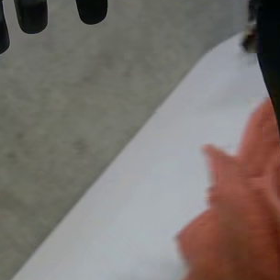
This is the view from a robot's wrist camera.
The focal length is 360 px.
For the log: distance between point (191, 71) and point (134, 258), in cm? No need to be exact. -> 60cm
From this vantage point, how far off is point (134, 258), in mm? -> 376mm
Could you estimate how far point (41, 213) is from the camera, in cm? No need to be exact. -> 65cm
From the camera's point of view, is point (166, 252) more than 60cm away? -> no
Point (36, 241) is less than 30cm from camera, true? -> no
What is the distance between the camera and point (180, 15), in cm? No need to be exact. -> 92cm
